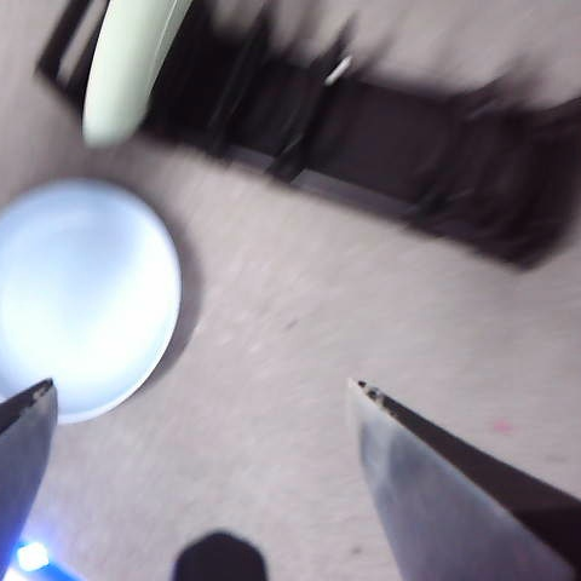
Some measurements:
What is the forward (approach-axis) distance from the jaw tips to the blue plate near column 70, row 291?
1) 0.481m
2) 0.336m
3) 0.687m
Answer: 2) 0.336m
Should the jaws be shifted right to match up with the blue plate?
1) Yes
2) No
Answer: 2) No
